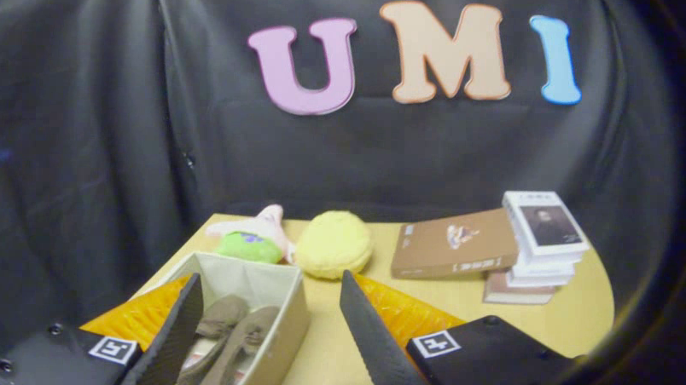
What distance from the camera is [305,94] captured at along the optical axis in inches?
29.61

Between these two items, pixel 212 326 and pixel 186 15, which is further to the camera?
pixel 186 15

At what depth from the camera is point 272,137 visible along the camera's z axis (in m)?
0.830

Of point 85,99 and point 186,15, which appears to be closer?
point 85,99

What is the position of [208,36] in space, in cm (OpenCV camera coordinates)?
(-39.6, -57.2, 67.8)

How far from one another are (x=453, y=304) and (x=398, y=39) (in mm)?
714

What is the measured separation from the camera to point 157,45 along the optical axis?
61.7cm

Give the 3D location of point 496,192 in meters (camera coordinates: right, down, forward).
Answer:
(0.485, 0.012, 0.784)

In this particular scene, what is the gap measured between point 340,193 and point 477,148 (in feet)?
1.477

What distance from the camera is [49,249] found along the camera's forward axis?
0.417 meters

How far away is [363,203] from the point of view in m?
0.891

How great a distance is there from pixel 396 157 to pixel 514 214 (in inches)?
15.11

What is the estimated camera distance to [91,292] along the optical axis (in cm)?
54.3

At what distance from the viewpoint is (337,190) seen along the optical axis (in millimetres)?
885

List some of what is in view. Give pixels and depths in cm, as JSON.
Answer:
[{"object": "brown book", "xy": [454, 244], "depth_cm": 56.1}, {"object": "beige fabric storage box", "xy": [285, 336], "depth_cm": 32.7}, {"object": "yellow round cushion", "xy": [333, 244], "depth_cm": 54.8}]

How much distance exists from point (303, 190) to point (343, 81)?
0.413m

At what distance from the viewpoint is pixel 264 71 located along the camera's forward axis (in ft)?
2.407

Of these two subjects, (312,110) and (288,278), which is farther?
(312,110)
